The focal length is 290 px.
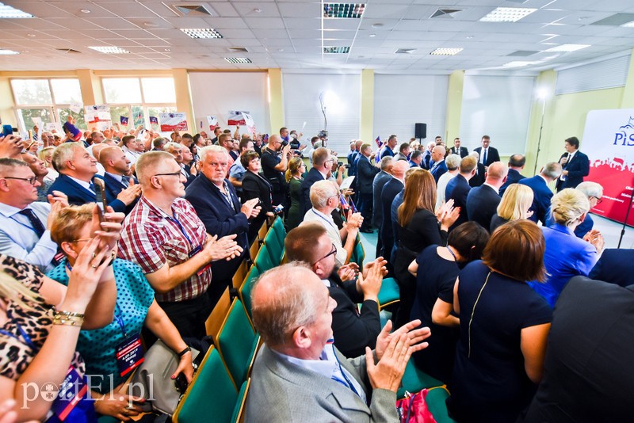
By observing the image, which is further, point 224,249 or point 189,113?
point 189,113

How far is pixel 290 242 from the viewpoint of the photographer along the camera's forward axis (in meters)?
1.58

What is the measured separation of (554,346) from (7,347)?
1.72m

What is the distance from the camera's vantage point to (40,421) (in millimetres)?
872

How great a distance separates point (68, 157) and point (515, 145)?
532 inches

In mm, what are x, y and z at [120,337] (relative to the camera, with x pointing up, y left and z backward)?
(-554, 863, -1278)

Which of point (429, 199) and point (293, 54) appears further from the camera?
point (293, 54)

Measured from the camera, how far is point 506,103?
1101 centimetres

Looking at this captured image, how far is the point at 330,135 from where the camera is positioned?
11.0 metres

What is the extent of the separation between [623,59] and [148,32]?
1130 centimetres

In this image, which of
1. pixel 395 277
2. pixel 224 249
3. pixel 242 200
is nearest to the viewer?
pixel 224 249

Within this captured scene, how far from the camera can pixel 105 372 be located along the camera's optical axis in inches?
49.3

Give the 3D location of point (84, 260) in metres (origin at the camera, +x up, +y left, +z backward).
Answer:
(-0.16, 0.76, -0.96)

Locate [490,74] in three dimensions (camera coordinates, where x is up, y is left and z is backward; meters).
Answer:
(5.03, -6.37, -10.73)

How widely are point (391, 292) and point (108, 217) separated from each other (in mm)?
2292

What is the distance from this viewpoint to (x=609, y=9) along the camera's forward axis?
4.66 meters

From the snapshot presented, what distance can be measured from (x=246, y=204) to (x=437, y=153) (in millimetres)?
3881

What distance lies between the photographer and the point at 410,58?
27.6 ft

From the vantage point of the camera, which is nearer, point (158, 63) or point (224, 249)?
point (224, 249)

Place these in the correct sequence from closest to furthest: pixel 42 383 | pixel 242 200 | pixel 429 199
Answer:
pixel 42 383
pixel 429 199
pixel 242 200

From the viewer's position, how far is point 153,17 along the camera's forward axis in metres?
5.11

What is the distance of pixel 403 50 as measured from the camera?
7.51m

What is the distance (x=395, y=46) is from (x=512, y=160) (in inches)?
175
